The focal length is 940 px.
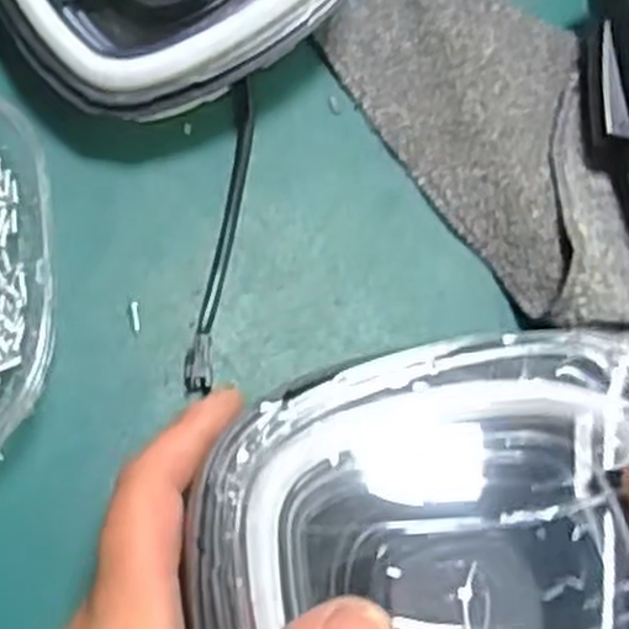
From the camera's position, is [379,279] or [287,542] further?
[379,279]

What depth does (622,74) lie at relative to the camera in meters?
0.372

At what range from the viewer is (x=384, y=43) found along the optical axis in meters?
0.390

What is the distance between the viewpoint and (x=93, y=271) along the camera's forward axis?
1.129 feet

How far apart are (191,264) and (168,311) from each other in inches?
0.80

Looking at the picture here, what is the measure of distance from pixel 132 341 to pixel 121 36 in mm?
127

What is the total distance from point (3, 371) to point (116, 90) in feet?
0.358

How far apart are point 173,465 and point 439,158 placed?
17.2 centimetres

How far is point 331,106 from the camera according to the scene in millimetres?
385

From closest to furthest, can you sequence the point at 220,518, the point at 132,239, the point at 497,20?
the point at 220,518, the point at 132,239, the point at 497,20

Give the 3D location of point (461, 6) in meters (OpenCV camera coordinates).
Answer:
(0.061, -0.127, 0.386)

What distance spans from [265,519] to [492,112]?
199mm

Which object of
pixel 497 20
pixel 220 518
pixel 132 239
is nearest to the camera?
pixel 220 518

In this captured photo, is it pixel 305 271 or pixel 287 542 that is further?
pixel 305 271

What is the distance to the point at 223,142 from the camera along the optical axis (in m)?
0.373

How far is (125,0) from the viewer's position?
367 mm

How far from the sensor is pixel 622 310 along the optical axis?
361mm

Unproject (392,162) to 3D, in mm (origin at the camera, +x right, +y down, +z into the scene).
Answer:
(31, -62, 381)

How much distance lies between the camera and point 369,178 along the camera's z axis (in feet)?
1.241

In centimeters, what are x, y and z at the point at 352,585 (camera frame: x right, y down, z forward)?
(1.0, 7.6, 28.1)

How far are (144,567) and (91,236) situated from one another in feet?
0.440

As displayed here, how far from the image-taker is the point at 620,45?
374mm

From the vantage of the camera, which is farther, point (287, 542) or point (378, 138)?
point (378, 138)
